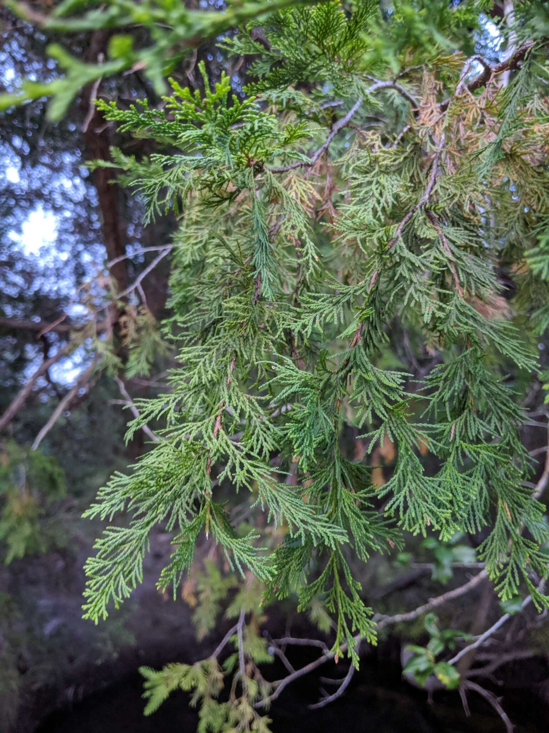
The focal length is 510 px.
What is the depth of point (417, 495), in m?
0.280
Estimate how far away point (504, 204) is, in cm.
34.7
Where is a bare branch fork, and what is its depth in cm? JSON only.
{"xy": [380, 623], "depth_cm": 57.9}
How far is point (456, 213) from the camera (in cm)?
33.1
